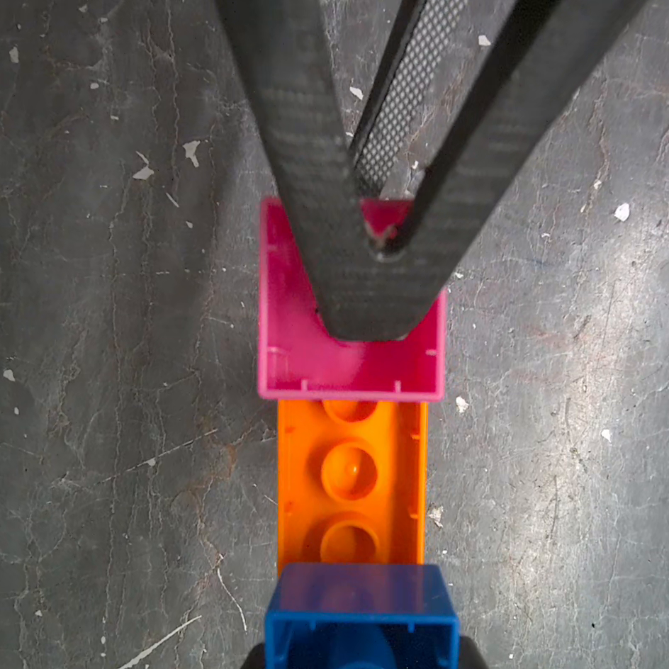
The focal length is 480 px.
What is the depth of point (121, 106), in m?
0.220
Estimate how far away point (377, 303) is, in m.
0.076
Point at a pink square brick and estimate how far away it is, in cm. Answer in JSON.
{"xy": [313, 365], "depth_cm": 9.1}
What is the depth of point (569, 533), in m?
0.235
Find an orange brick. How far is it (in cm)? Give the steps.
Position in the image: (351, 448)
Edge pixels: (278, 486), (424, 486)
Apparent size = 424 - 278 = 146 px
Physical size ≈ 3.1 cm
Depth = focal length * physical size / apparent size = 480 * 3.1 / 146 = 10.2 cm
